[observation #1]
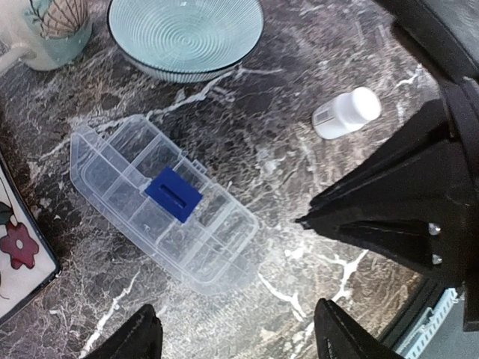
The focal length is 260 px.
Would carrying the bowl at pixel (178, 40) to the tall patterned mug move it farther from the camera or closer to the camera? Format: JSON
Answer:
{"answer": "closer"}
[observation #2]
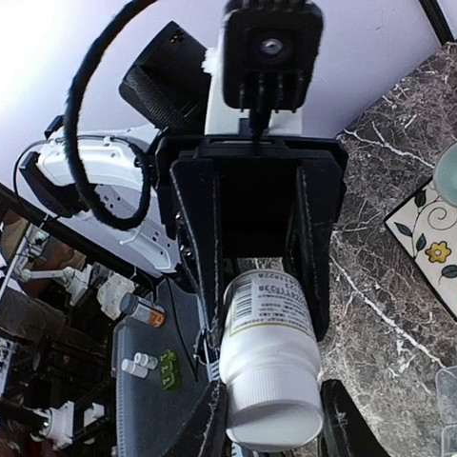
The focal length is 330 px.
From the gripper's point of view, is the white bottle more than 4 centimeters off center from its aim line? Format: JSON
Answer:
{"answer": false}
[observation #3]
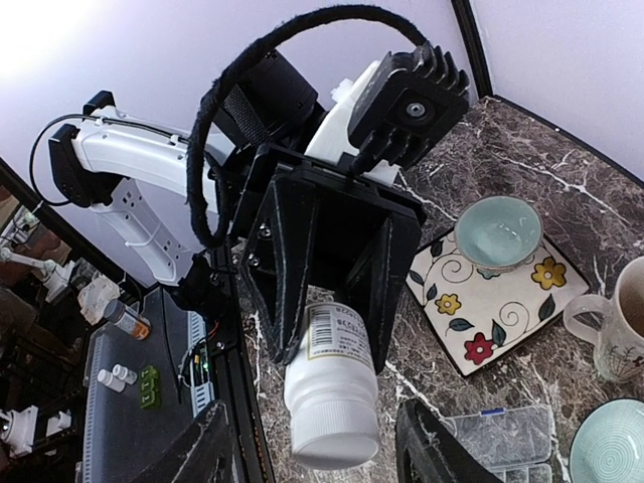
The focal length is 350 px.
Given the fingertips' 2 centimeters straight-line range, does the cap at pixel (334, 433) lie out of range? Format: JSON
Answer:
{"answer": false}
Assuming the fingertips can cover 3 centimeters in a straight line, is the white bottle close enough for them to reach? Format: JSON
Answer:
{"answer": true}
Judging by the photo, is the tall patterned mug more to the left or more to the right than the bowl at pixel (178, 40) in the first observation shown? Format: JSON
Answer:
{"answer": "left"}
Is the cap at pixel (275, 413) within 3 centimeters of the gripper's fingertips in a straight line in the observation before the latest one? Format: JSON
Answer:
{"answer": true}
